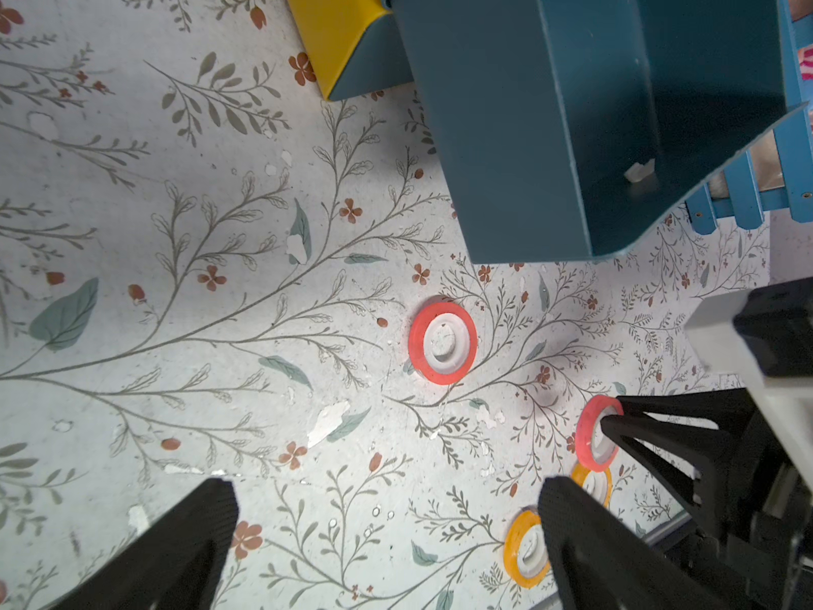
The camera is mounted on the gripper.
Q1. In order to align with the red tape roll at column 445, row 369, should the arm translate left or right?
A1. right

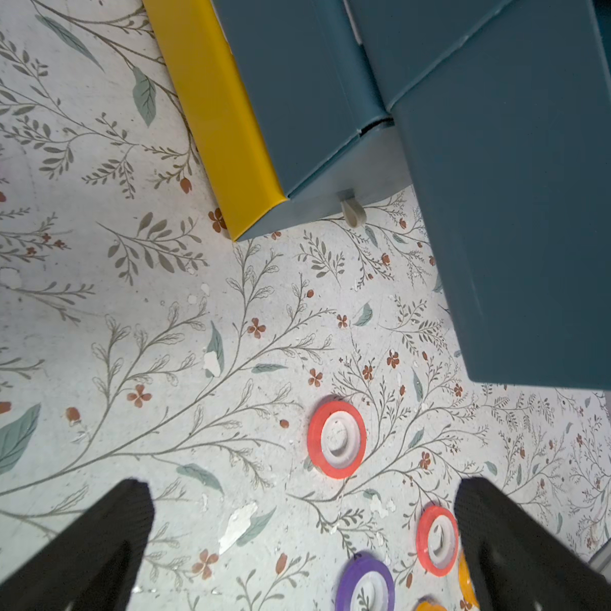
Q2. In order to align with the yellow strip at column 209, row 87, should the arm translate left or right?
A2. left

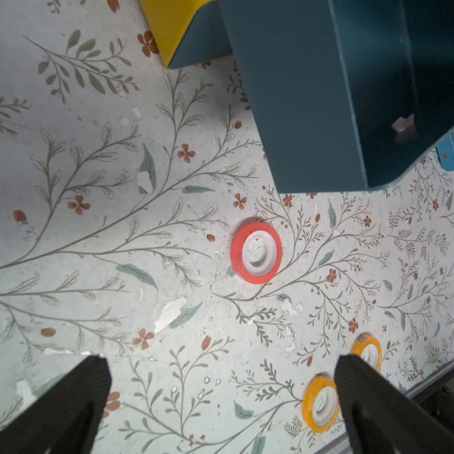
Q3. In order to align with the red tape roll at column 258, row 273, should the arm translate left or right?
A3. right

